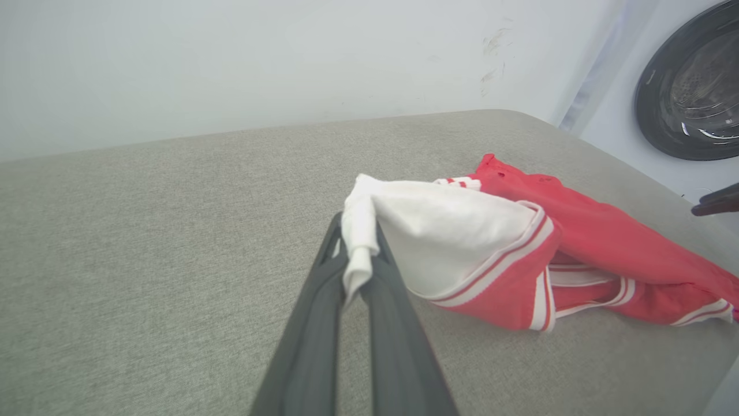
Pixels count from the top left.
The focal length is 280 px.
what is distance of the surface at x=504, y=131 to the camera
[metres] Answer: 0.505
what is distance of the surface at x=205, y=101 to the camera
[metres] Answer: 0.519
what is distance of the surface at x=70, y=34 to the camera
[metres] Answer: 0.382
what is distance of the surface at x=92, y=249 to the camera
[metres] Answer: 0.216
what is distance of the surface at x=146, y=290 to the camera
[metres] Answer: 0.195
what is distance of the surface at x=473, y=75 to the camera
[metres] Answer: 0.768
